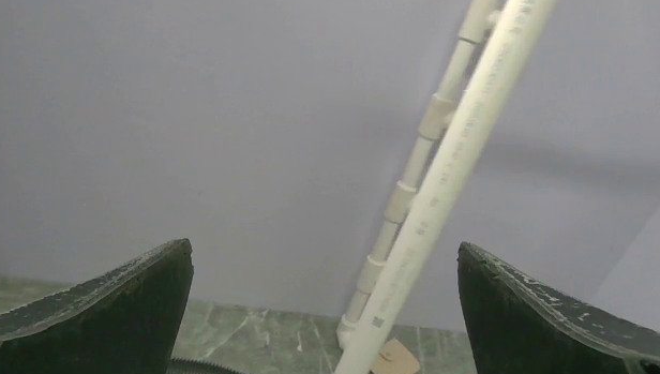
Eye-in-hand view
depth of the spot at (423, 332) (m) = 0.967
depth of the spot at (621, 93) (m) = 0.784
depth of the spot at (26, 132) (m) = 0.661
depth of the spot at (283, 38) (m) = 0.654
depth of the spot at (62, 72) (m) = 0.633
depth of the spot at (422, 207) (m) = 0.308
